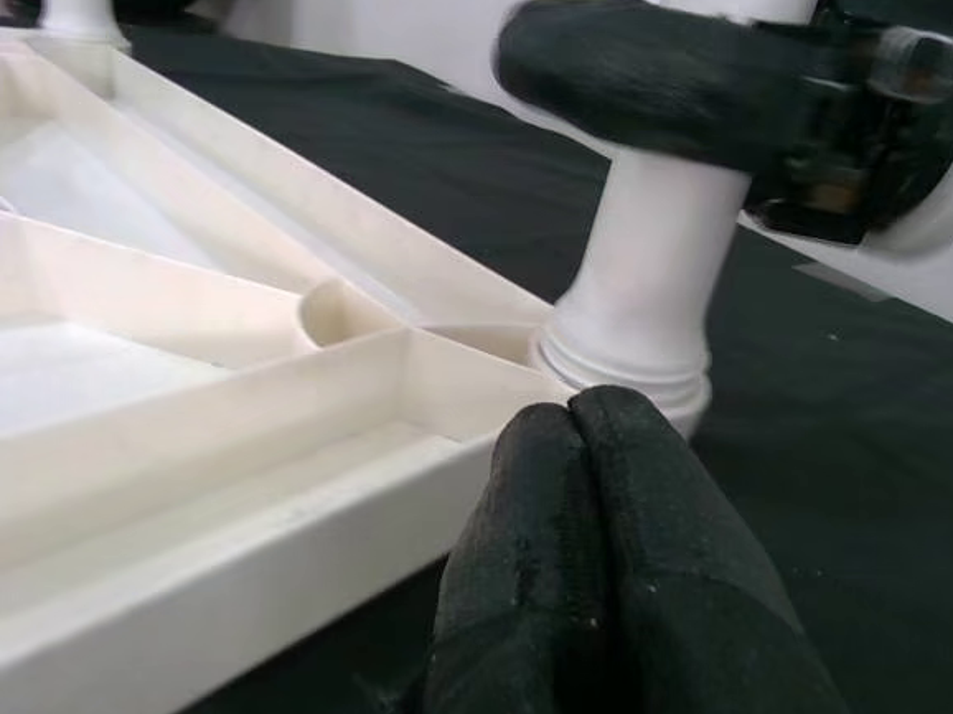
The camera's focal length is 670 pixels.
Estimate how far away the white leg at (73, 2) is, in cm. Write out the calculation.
Actual size ≈ 4.0 cm
Opposite edges: (43, 2), (111, 2)
Size in pixels = 111 - 43 = 68 px
Depth = focal length · actual size / size in pixels = 670 · 4.0 / 68 = 39.4 cm
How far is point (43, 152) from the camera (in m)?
0.313
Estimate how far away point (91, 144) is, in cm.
32.4
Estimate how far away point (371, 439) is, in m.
0.179
